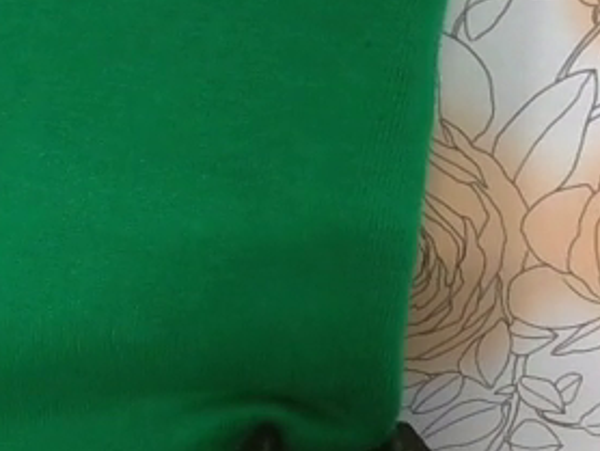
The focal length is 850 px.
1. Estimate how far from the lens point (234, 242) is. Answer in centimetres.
13.4 centimetres
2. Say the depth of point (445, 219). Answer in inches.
5.3 inches
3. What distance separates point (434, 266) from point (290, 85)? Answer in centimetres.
3.7 centimetres
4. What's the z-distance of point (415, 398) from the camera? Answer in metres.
0.144 metres
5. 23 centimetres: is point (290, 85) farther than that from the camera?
No
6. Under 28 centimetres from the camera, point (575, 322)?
Yes
